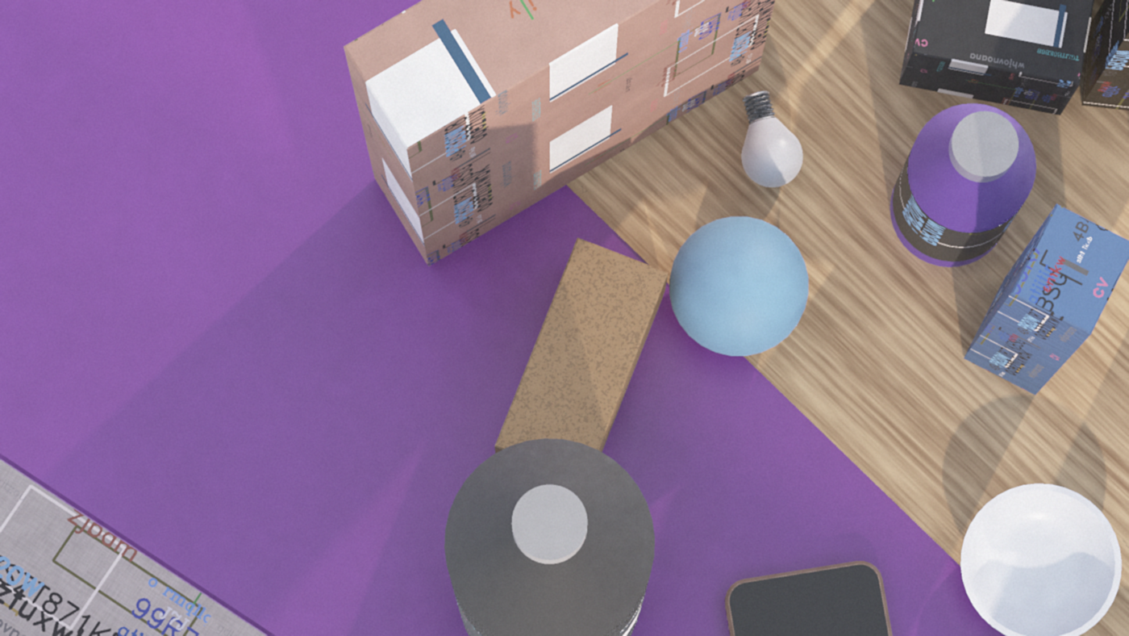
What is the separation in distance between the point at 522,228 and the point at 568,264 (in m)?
0.065

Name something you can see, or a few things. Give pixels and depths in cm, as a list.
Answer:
- bulb [768, 144]: 175.2 cm
- bottle [962, 185]: 164.9 cm

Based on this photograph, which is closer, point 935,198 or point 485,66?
point 485,66

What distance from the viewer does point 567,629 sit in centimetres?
149.9

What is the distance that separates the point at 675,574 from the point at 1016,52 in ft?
0.975

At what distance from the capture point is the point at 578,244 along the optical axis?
1.719 meters

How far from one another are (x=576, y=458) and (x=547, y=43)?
0.568 ft

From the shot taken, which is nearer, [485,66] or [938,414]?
[485,66]

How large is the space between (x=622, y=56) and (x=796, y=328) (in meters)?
0.242

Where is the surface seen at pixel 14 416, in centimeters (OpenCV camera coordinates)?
(-26.6, 4.7, 175.9)

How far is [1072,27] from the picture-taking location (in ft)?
5.656

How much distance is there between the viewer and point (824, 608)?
1737mm

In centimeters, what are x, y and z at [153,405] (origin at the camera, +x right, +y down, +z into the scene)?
(-19.9, 4.2, 176.0)

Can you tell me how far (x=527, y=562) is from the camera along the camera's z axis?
4.801 feet

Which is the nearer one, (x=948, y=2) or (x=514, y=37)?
(x=514, y=37)

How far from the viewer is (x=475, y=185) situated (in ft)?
5.421

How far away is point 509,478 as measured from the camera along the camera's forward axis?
1.493 metres

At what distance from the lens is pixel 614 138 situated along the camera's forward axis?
173.7 cm
